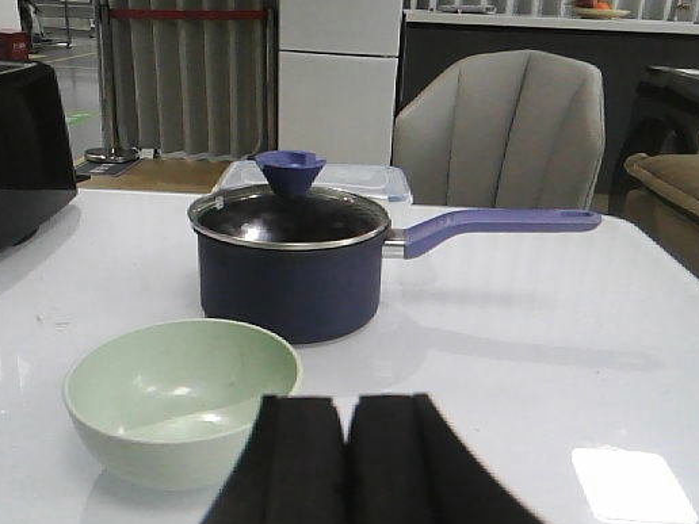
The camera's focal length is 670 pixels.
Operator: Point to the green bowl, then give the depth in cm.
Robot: 180,397, 46.4 centimetres
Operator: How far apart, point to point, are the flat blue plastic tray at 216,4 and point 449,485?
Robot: not in this picture
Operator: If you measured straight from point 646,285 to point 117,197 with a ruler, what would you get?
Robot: 65.3 centimetres
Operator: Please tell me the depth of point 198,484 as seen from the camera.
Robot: 36.1 centimetres
